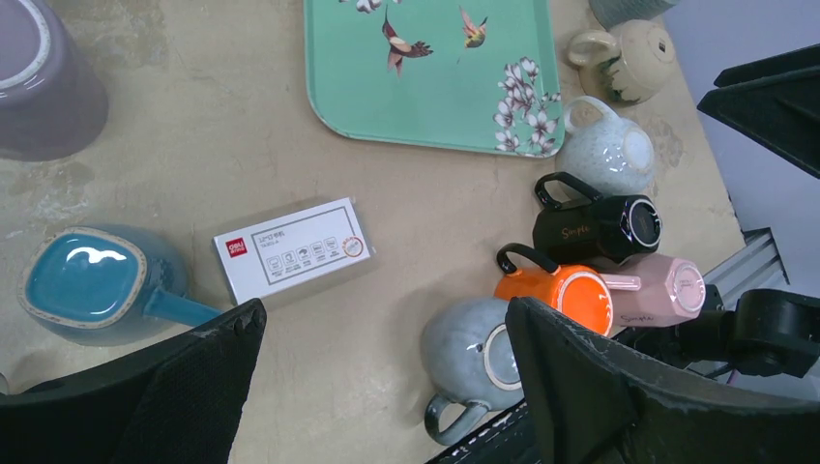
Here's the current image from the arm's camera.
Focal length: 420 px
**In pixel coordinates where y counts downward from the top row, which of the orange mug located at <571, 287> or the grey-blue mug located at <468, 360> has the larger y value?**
the grey-blue mug

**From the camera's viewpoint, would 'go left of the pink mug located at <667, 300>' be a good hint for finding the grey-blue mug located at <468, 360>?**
yes

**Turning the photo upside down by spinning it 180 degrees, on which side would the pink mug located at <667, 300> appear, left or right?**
left

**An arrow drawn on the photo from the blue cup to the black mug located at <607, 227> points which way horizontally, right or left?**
right

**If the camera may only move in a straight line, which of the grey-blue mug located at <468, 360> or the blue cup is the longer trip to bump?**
the grey-blue mug

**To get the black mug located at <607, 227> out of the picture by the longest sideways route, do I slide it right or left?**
left

